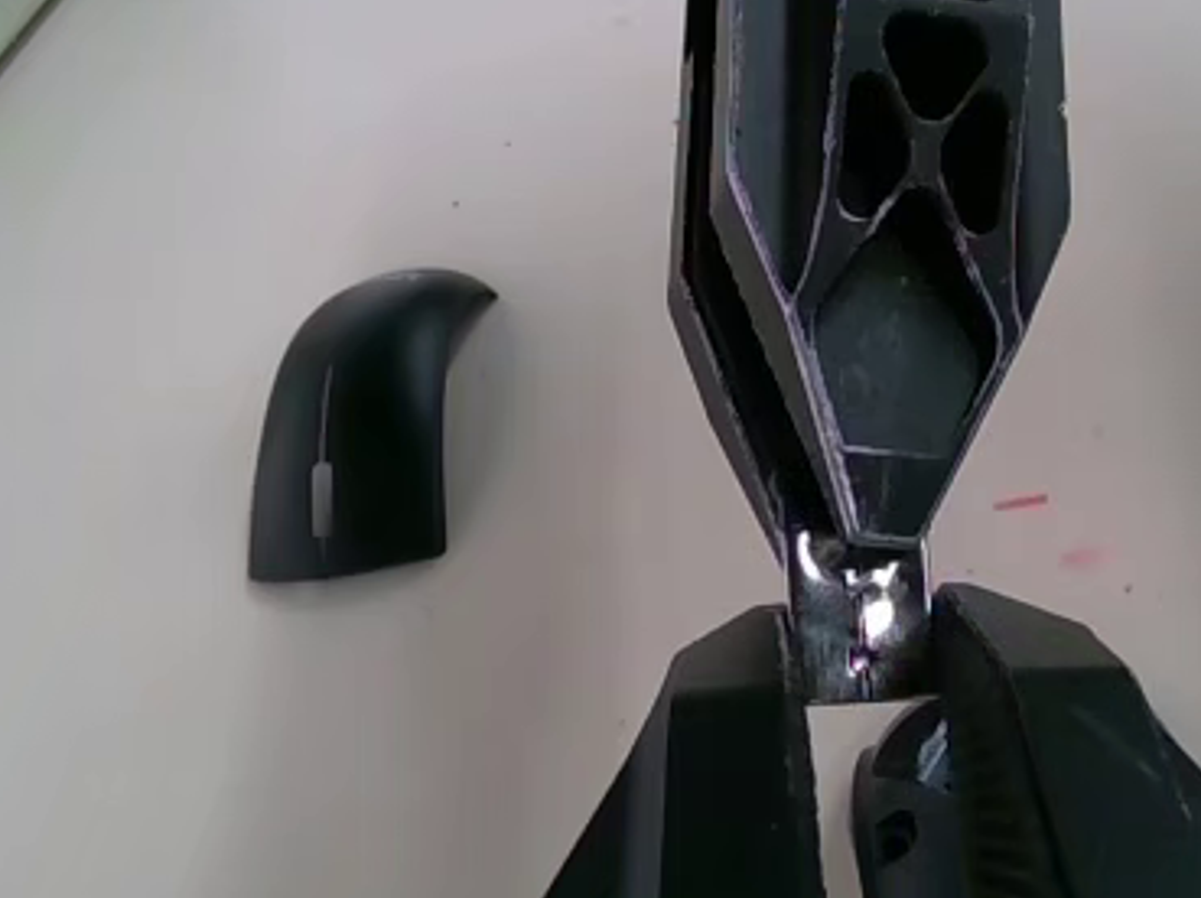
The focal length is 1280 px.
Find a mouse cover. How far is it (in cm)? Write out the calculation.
Location: (369, 414)
Opposite edges: (269, 409), (441, 444)
Span in the image = √((441 − 269)² + (444 − 409)²) = 176 px
Physical span ≈ 4.9 cm
Depth = focal length × physical span ÷ span in the image = 1280 × 4.9 ÷ 176 = 35.6 cm
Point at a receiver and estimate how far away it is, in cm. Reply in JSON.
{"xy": [851, 613], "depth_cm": 9.6}
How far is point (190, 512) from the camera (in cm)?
35.8
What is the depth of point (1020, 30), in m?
0.093
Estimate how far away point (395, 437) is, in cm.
32.9
